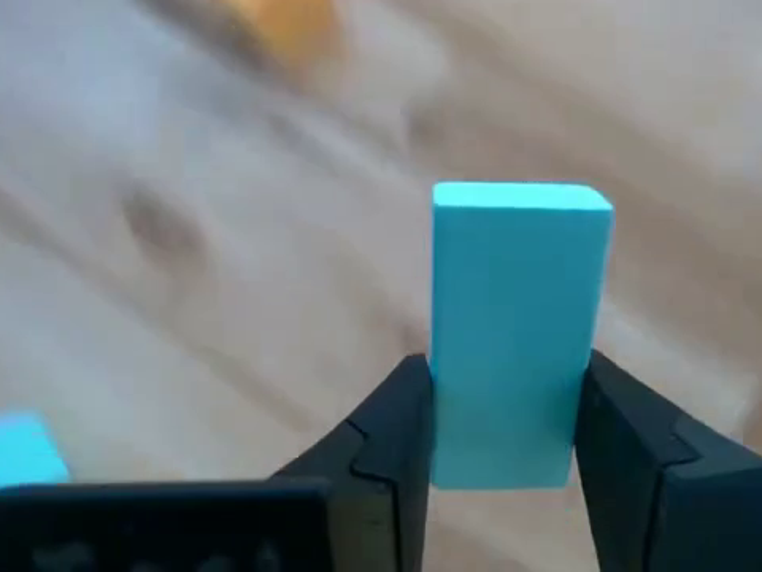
Q: Quick check: width of the teal bar at (521,231)? A rough figure will do. Tell me briefly.
A: Probably around 3 cm.
Q: From where this photo was taken, how far away is the teal bar at (521,231)? A rough figure will do. Tell me briefly.
A: Looks like 8 cm.
Q: How long is the teal bar at (521,231) please? A rough figure will do. Tell me briefly.
A: I make the teal bar at (521,231) about 6 cm.
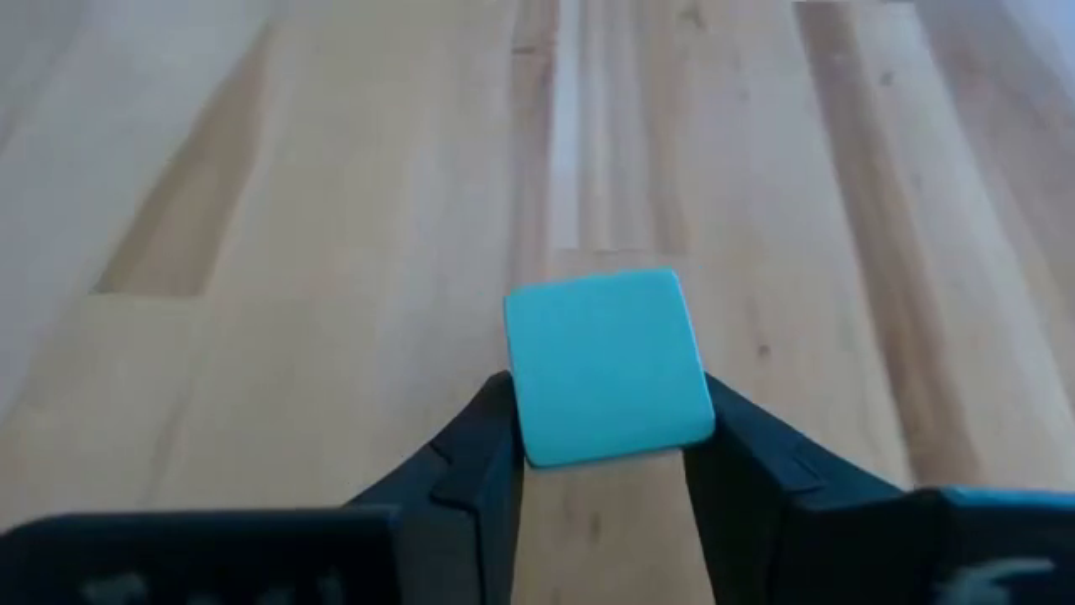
Q: Quick check: width of the teal block? A rough figure will do. Tell me briefly.
A: Probably around 3 cm.
Q: From where this photo was taken, how far away is the teal block? A rough figure will do. Tell me briefly.
A: Looks like 8 cm.
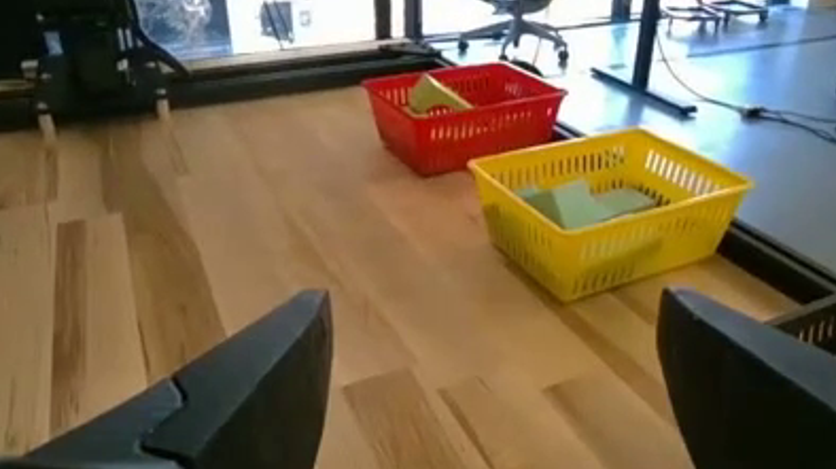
Q: Quick check: width of the partly cropped yellow bin? A rough figure will do. Tell me briefly.
A: Probably around 17 cm.
Q: From where this photo was taken, how far away is the partly cropped yellow bin? A rough figure will do. Tell me briefly.
A: Looks like 40 cm.
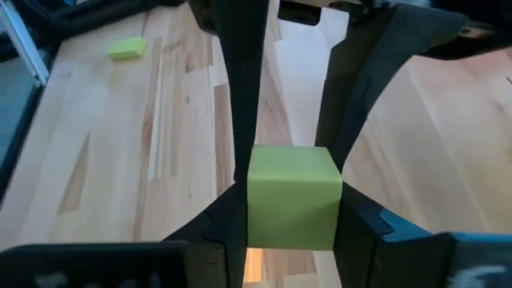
Q: Quick check: width of the yellow-green block at (294,178)? A rough figure will do. Tell me briefly.
A: Probably around 3 cm.
Q: From where this photo was taken, how far away is the yellow-green block at (294,178)? A rough figure will do. Tell me briefly.
A: Looks like 8 cm.
